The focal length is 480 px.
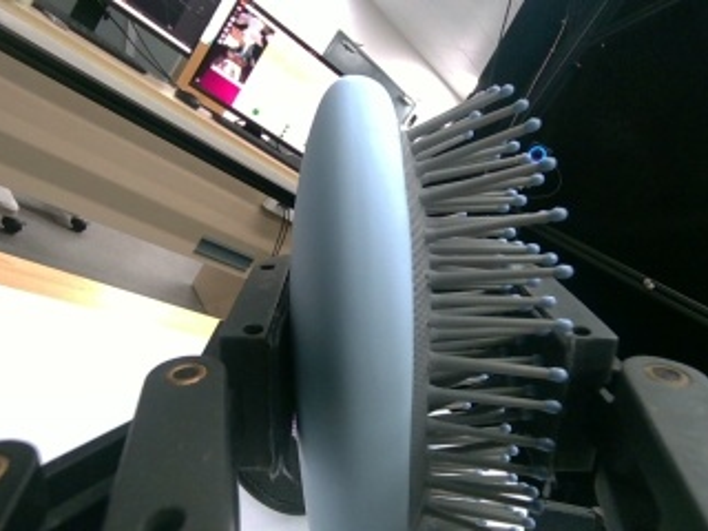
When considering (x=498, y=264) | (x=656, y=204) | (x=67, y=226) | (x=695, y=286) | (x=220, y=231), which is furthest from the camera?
(x=67, y=226)

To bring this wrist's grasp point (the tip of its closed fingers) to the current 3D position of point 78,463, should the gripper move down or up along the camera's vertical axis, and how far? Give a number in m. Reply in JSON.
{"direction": "down", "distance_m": 0.020}

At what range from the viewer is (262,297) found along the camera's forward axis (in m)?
0.092

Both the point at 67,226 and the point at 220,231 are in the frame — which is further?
the point at 67,226

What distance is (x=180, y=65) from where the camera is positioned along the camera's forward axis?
1631mm

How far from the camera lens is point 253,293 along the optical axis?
0.095m

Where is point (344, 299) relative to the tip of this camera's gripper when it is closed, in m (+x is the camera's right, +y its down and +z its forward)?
(-0.009, -0.002, -0.042)

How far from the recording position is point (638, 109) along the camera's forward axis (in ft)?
4.560

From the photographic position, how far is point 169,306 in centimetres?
52.8

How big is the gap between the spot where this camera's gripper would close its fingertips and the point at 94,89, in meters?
1.026

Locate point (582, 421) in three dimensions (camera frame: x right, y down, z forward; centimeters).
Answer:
(3.9, 2.6, 8.1)

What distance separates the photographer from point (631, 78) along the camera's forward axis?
1418 mm

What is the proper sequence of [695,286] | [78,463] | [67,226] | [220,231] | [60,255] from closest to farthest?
[78,463] < [695,286] < [220,231] < [60,255] < [67,226]

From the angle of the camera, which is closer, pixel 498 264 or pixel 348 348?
pixel 348 348

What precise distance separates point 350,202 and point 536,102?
5.550 ft

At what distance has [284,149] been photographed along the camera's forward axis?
1873mm

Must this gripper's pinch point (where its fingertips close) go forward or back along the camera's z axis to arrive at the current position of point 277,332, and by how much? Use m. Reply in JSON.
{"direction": "back", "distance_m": 0.029}

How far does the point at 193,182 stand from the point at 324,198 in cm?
147.1

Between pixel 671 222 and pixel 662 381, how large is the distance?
1.445m

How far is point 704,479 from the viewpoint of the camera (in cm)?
5.4

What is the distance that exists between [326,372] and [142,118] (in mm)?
1069

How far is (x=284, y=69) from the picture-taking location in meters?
1.737

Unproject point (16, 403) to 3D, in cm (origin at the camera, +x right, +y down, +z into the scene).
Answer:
(-19.2, 7.8, 26.6)

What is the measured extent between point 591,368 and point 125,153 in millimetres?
1443

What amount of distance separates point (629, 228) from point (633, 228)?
12 millimetres

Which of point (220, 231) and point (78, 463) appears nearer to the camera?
point (78, 463)

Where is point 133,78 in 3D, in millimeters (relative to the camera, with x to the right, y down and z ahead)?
(-576, -488, 1235)
